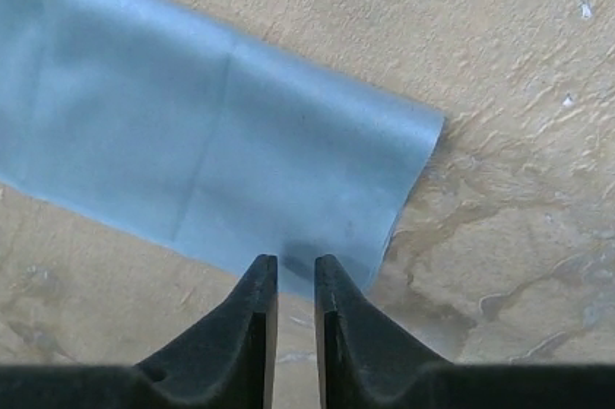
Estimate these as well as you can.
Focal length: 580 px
fingertips to the light blue cloth seen at x=104, y=100 (inches): 3
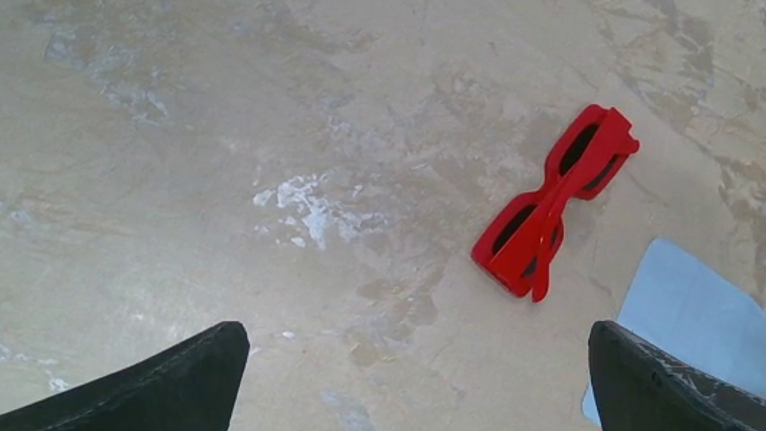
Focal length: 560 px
fingertips to the light blue cloth seen at x=681, y=305 (inches): 11
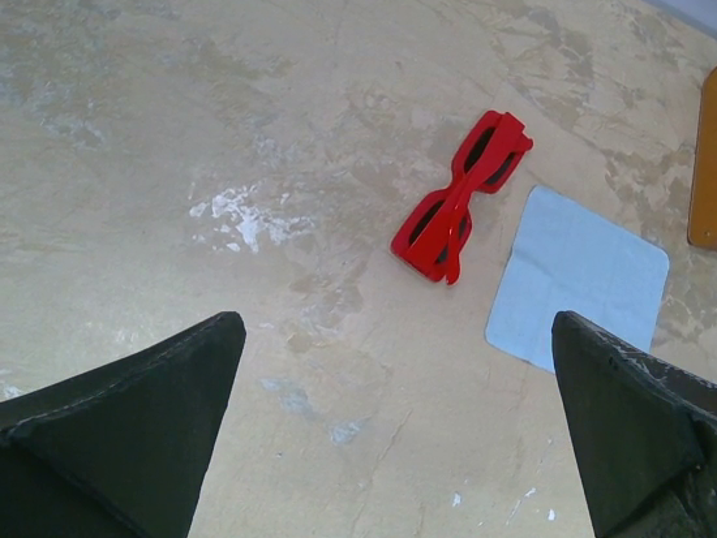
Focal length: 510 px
fingertips to the light blue cloth seen at x=575, y=262 (inches): 11
